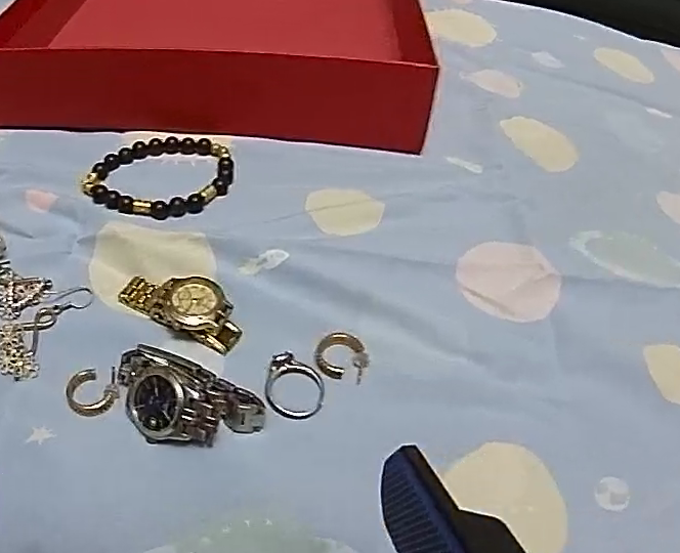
* **closest to lens, point (x=60, y=26) or point (x=324, y=176):** point (x=324, y=176)
* **depth reading for point (x=368, y=150) (millimeters):** 314
* **nearer the camera, point (x=629, y=453) or point (x=89, y=25):** point (x=629, y=453)
* **point (x=152, y=444) distance to camera (millimeters):** 192
* **point (x=263, y=97) depth from viewpoint (millimeters):** 294
